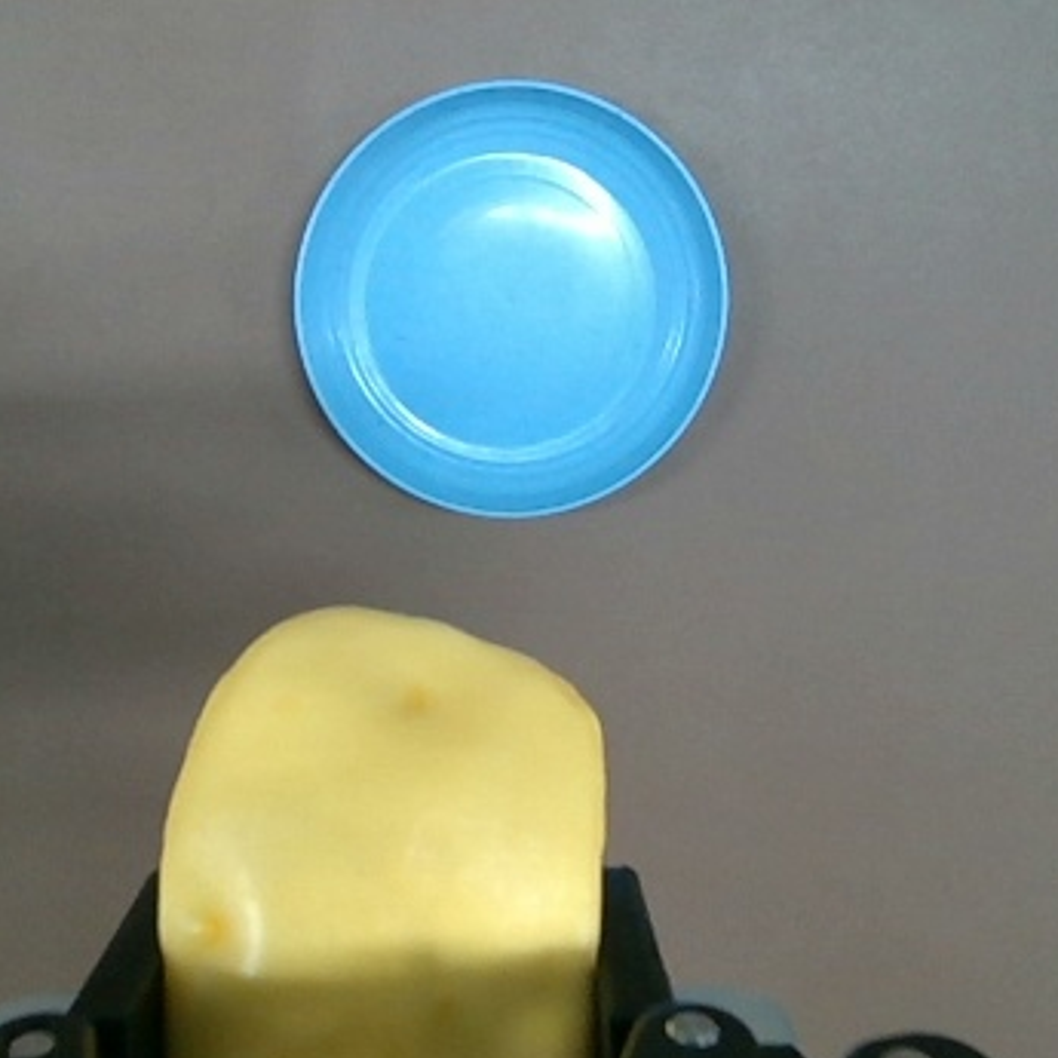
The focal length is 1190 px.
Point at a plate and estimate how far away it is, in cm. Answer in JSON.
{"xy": [513, 274], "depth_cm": 55.5}
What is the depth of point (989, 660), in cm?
59.1
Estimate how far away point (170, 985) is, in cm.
13.2
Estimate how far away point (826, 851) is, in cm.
61.5
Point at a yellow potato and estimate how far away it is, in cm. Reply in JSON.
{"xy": [384, 838], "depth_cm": 13.0}
